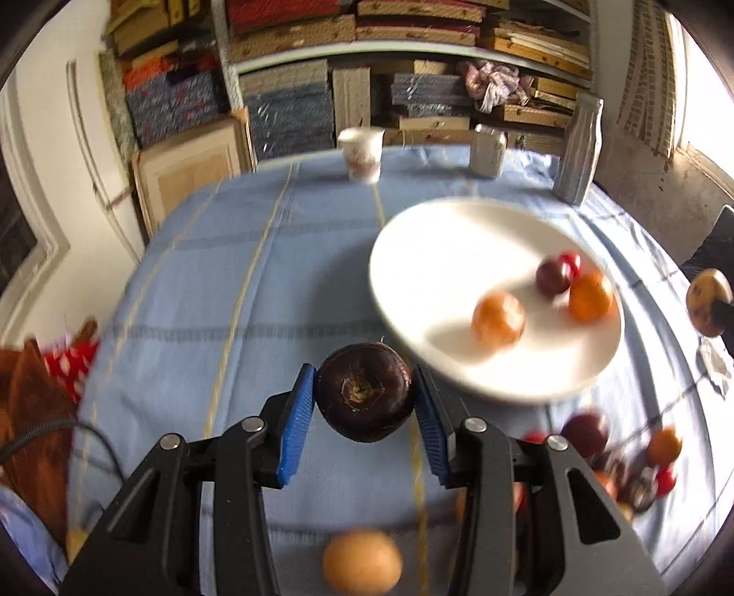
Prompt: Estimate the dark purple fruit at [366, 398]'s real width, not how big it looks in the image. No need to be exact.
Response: about 40 mm

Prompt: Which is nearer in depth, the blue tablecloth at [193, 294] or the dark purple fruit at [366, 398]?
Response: the dark purple fruit

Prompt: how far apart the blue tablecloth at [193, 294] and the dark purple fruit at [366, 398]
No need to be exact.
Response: about 273 mm

